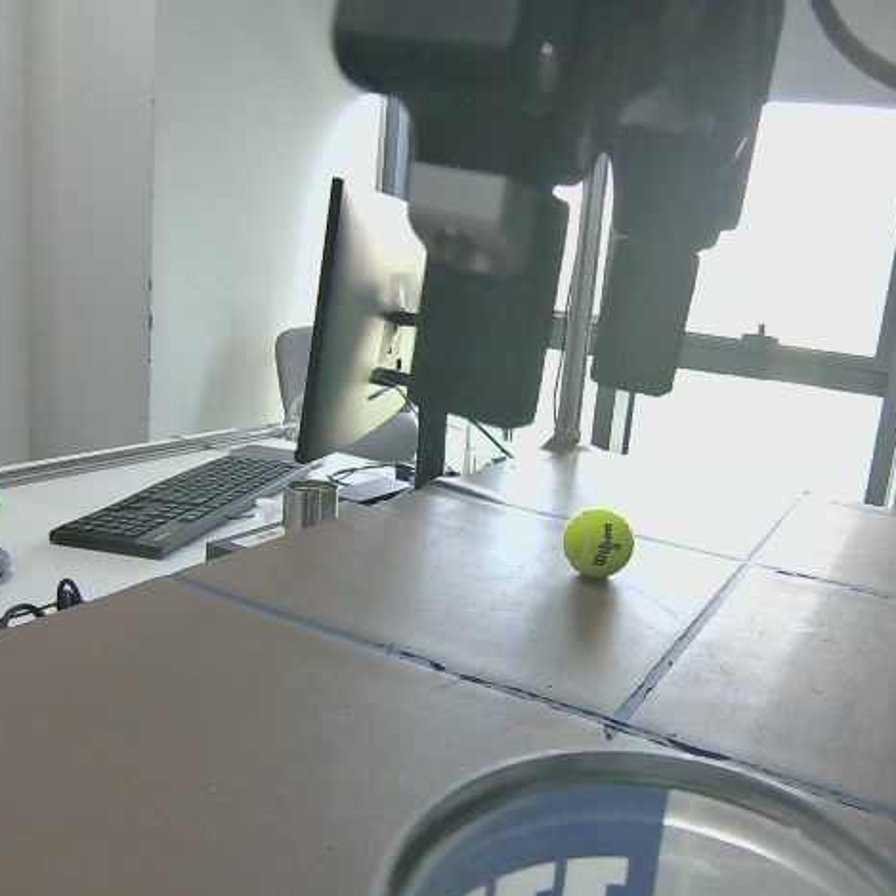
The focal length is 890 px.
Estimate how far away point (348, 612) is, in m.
0.707
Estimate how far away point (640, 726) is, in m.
0.581
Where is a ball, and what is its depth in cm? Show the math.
Location: (598, 543)
Endpoints: (564, 542), (633, 542)
Size in the image = 633 - 564 = 69 px
Physical size: about 6.4 cm
Depth = focal length * physical size / size in the image = 890 * 6.4 / 69 = 82.6 cm
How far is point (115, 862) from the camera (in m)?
0.404
